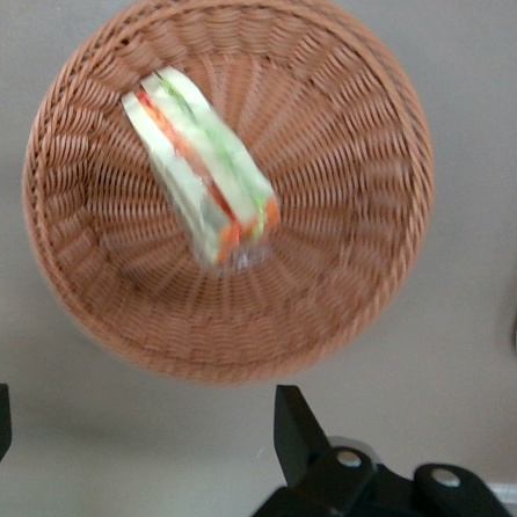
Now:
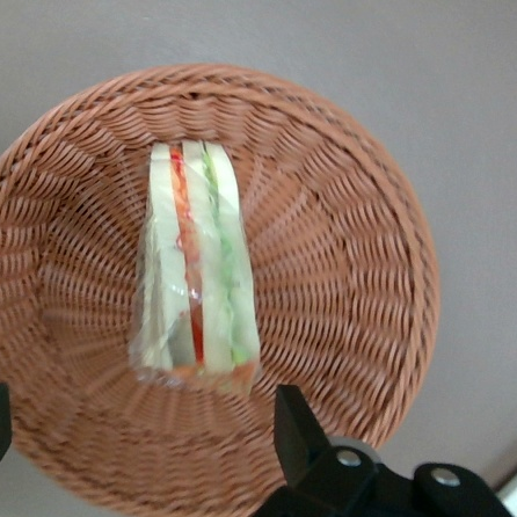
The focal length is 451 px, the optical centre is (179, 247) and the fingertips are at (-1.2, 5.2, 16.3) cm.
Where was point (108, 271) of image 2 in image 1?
[147, 213]
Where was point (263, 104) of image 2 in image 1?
[178, 14]
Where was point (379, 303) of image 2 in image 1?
[365, 108]
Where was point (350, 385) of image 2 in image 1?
[380, 187]
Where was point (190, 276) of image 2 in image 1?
[196, 168]
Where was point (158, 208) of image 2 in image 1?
[149, 139]
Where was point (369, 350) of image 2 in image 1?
[379, 152]
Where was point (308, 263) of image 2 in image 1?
[292, 113]
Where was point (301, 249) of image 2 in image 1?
[280, 105]
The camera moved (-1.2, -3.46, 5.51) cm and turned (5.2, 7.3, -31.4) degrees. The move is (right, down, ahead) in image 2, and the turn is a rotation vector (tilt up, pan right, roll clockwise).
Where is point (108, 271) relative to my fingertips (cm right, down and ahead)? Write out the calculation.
Same point in image 1: (147, 213)
Lens distortion: small
Corrected for the turn = (147, 213) rotated by (-5.2, -7.3, 31.4) degrees = (103, 225)
Disparity in y = 225 - 271 = -46 px
Pixels from centre = 225 - 247 = -22 px
Depth = (focal length * move down - pixels from centre * move ahead) / disparity = (451 * (-3.46) - (-22) * 5.51) / (-46) = (-1560.46 - (-121.22)) / (-46) = -1439.24 / (-46) = 31.3 cm
Right of the camera = (x - centre x) * depth / focal length = (108 - 179) * 31.3 / 451 = -4.9 cm
Down from the camera = (y - centre y) * depth / focal length = (271 - 247) * 31.3 / 451 = 1.7 cm
From the fingertips = (right, down, depth) - fingertips = (-4.9, 1.7, 31.3) - (-1.2, 5.2, 16.3) = (-3.7, -3.5, 15.0) cm
Between the fingers? no
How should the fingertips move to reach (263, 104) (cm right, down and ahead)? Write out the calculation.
Same point in image 1: (178, 14)
Lens distortion: small
Corrected for the turn = (178, 14) rotated by (-5.2, -7.3, 31.4) degrees = (230, 80)
Disparity in x = 230 - 263 = -33 px
Pixels from centre = 230 - 179 = 51 px
Depth = (focal length * move right - pixels from centre * move ahead) / disparity = (451 * (-1.2) - 51 * 5.51) / (-33) = (-541.2 - 281.01) / (-33) = -822.21 / (-33) = 24.9 cm
Right of the camera = (x - centre x) * depth / focal length = (263 - 179) * 24.9 / 451 = 4.6 cm
Down from the camera = (y - centre y) * depth / focal length = (104 - 247) * 24.9 / 451 = -7.9 cm
From the fingertips = (right, down, depth) - fingertips = (4.6, -7.9, 24.9) - (-1.2, 5.2, 16.3) = (5.8, -13.1, 8.6) cm
Between the fingers? no
